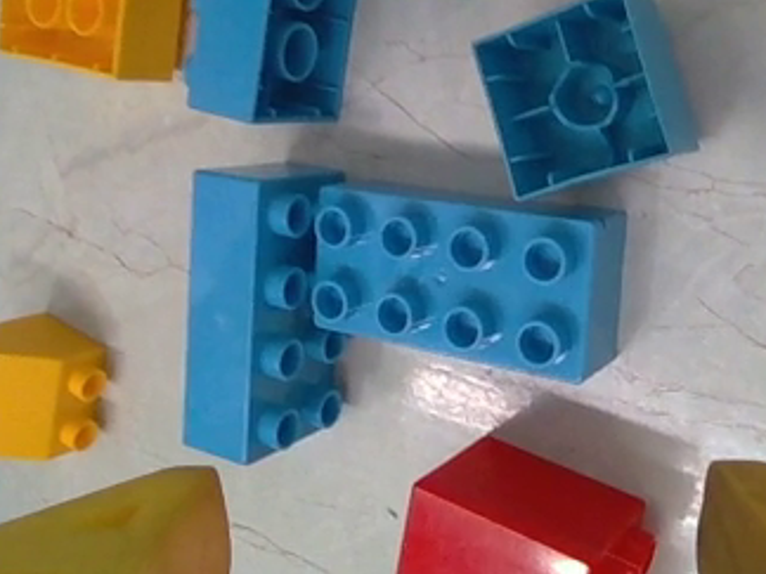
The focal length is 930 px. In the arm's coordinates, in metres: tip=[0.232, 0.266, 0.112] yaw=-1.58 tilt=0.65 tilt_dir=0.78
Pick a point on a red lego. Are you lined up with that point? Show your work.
Red lego: at (516, 570)
Going straight down, the gripper lands at: (703, 333)
Offset right in the image ≈ -0.027 m
Offset up in the image ≈ -0.041 m
Image right, in the arm's axes = (cos(yaw), sin(yaw)) = (cos(-1.58), sin(-1.58)) = (-0.009, -1.000)
Image up, in the arm's axes = (-sin(yaw), cos(yaw)) = (1.000, -0.009)
Move = offset right · image right + offset up · image up = -0.027 · (-0.009, -1.000) + (-0.041) · (1.000, -0.009) = (-0.041, 0.027) m
Goal = tip + move = (0.232, 0.266) + (-0.041, 0.027) = (0.191, 0.293) m
Length of the move = √((-0.041)² + 0.027²) = 0.049 m
Lined up (within 0.02 m)? 0.049 ≥ 0.02, so no
